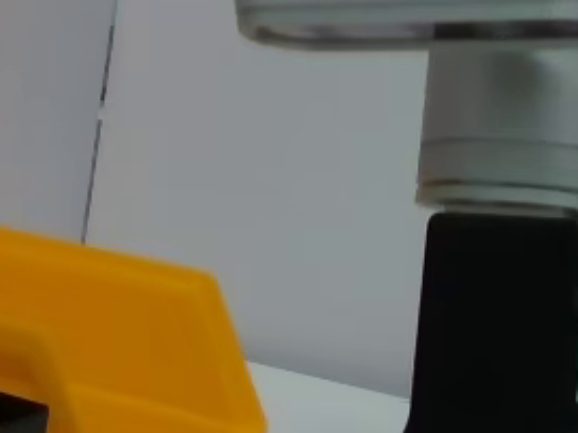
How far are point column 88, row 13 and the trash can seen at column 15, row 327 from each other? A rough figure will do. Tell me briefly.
Roughly 48 centimetres.
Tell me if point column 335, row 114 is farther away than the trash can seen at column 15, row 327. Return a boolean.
True
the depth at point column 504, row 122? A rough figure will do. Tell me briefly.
Roughly 32 centimetres from the viewpoint.
